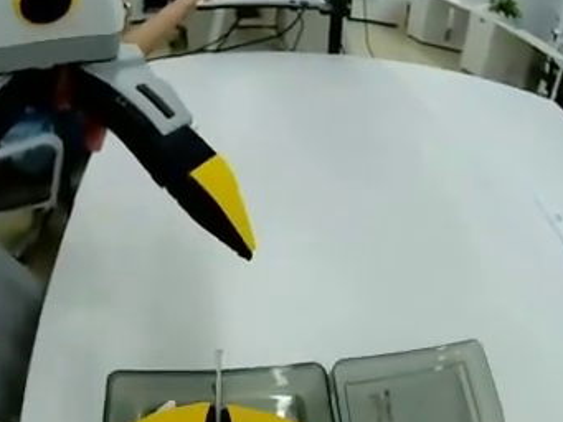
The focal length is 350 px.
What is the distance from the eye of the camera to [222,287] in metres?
0.25

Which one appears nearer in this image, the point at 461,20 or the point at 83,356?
the point at 83,356

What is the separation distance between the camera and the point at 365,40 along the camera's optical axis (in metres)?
3.54

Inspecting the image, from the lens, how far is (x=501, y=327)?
0.805ft

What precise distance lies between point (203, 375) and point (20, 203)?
0.96 m

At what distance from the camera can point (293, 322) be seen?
236mm

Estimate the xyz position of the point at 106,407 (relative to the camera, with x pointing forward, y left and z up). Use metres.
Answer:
(0.137, 0.084, -0.098)

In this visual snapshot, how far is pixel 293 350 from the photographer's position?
220 mm

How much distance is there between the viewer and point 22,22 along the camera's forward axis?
102 mm

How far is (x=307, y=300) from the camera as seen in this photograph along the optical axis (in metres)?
0.25

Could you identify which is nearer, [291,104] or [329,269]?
[329,269]

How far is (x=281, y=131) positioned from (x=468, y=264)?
0.853 feet

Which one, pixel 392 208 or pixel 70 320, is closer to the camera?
pixel 70 320

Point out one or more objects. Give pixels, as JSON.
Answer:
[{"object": "thin clear divider", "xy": [217, 378]}]

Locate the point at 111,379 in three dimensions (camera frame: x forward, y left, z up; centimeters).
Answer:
(14.7, 8.4, -8.6)

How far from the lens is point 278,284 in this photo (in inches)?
10.17

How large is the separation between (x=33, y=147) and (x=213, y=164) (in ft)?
2.60

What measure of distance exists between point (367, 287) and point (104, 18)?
24.8cm
